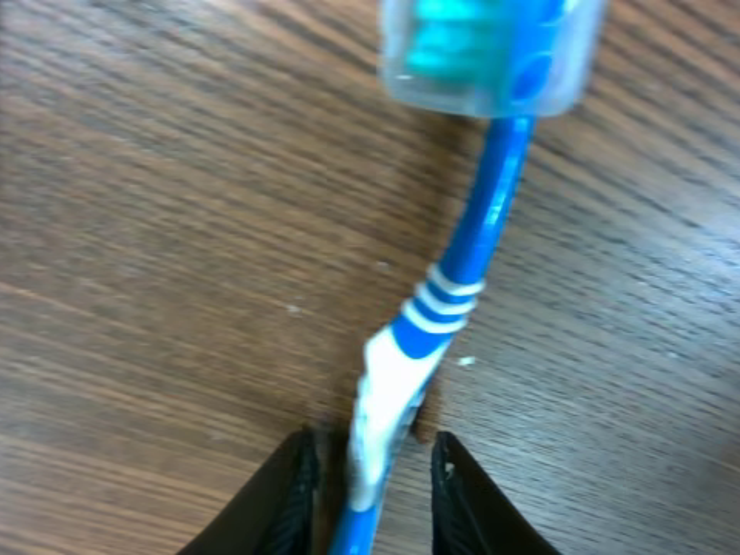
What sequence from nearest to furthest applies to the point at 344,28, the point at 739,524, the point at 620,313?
the point at 344,28 → the point at 620,313 → the point at 739,524

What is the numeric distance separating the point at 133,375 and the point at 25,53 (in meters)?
0.054

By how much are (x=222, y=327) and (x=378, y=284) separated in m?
0.028

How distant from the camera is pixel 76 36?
0.219 ft

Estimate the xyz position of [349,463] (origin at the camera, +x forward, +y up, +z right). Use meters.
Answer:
(0.100, -0.037, -0.004)

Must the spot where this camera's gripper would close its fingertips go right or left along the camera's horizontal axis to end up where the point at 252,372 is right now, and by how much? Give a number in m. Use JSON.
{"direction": "left", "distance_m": 0.022}

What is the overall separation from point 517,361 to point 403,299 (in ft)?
0.082

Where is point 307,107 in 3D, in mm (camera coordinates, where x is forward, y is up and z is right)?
(71, 24, -9)

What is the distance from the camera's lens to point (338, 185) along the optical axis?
0.250ft

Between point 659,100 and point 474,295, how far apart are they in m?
0.039

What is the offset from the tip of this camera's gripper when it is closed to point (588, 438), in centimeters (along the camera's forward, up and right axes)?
(0.5, 0.1, 4.4)

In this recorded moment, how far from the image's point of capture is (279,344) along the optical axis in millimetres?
89

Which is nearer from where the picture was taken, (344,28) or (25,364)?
(344,28)

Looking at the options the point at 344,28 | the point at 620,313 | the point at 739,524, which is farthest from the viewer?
the point at 739,524

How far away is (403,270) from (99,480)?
78 millimetres

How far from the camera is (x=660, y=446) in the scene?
4.00 inches

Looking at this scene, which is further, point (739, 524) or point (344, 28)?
point (739, 524)

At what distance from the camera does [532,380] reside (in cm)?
9.3

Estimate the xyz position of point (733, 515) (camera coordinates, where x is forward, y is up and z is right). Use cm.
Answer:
(11.1, -5.4, 8.3)

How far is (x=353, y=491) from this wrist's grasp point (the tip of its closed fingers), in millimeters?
12

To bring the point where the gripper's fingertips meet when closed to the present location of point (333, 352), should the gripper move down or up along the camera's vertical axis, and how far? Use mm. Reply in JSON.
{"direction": "up", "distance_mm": 21}

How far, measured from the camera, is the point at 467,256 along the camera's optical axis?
0.078 m

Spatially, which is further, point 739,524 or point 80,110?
point 739,524

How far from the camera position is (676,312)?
0.087 meters

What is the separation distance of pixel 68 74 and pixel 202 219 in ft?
0.086

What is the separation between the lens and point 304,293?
0.277 feet

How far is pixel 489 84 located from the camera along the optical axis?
0.066m
